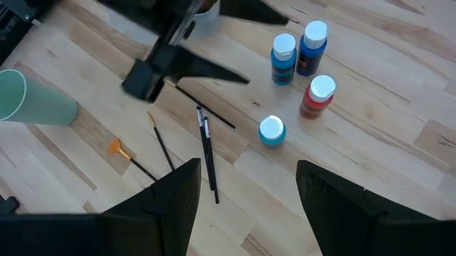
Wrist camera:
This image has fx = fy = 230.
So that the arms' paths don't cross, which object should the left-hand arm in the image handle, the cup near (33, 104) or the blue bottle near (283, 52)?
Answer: the cup
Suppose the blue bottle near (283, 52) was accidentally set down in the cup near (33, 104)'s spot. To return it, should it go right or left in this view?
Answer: right
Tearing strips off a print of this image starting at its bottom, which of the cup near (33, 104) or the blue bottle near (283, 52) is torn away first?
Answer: the cup
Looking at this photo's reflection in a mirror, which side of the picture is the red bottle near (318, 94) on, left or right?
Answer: left
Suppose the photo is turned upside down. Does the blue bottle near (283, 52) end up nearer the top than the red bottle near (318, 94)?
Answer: no
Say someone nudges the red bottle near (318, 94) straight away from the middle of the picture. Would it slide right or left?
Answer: right
